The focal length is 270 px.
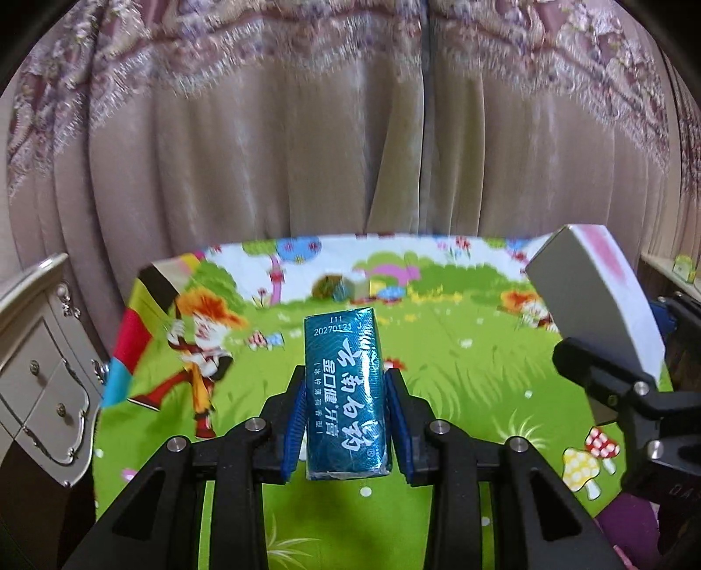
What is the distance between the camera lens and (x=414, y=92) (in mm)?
400

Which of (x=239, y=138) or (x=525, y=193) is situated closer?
(x=239, y=138)

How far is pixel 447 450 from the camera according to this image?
68 mm

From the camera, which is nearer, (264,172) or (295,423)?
(295,423)

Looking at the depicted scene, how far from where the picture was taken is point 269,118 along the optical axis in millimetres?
466

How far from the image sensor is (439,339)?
0.382 meters

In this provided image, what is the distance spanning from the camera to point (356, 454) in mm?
84

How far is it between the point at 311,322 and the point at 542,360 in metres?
0.373

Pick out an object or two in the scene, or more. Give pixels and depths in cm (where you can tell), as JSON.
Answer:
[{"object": "teal toothpaste box", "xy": [346, 395], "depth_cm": 9.6}, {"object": "bright cartoon cloth", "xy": [460, 373], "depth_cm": 31.7}, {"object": "cream cabinet", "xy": [39, 373]}]

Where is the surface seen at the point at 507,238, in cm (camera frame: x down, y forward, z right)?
(-17.8, 64.6, 45.1)

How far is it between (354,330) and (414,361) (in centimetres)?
25.9

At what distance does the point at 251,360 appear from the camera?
353 millimetres

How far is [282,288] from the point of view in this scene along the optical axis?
0.522m

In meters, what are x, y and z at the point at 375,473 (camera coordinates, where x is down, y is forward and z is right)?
(0.061, 0.083, 0.011)

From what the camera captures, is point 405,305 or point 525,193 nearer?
point 405,305

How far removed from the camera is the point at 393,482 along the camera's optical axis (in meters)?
0.200

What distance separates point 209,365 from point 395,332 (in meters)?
0.276

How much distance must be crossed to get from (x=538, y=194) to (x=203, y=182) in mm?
832
